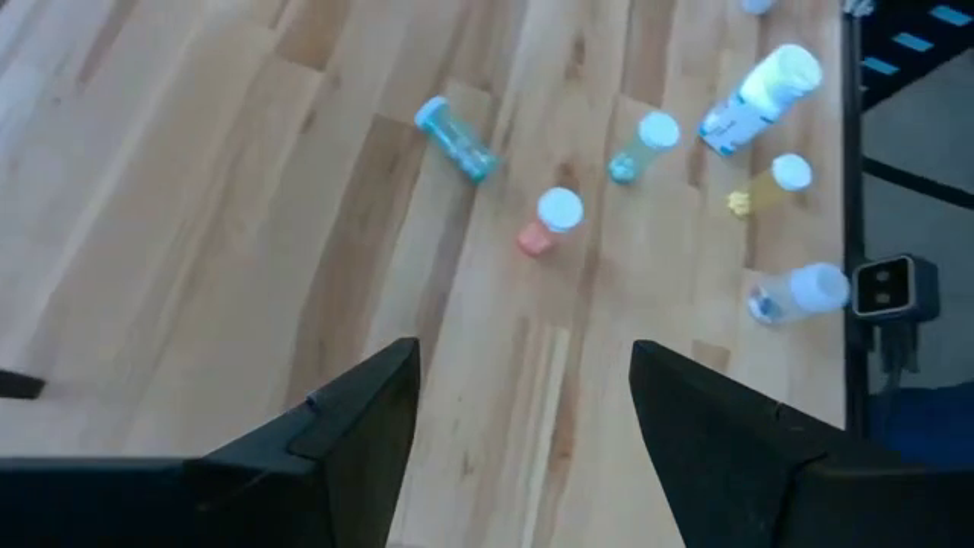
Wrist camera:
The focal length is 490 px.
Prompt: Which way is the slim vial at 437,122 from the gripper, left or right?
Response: For the slim vial at 437,122, it's left.

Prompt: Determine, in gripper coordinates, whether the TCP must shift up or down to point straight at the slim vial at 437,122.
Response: It's up.

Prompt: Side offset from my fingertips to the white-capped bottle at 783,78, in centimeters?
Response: I'd say 19.9 cm to the right.

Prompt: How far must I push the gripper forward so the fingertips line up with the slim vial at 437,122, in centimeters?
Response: The slim vial at 437,122: 27.0 cm.

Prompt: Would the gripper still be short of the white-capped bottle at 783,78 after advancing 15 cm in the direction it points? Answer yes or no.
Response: Yes.

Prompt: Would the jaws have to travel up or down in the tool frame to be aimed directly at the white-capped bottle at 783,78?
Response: Move the gripper up.

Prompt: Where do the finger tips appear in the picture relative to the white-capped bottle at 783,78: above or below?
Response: The finger tips appear below the white-capped bottle at 783,78 in the picture.

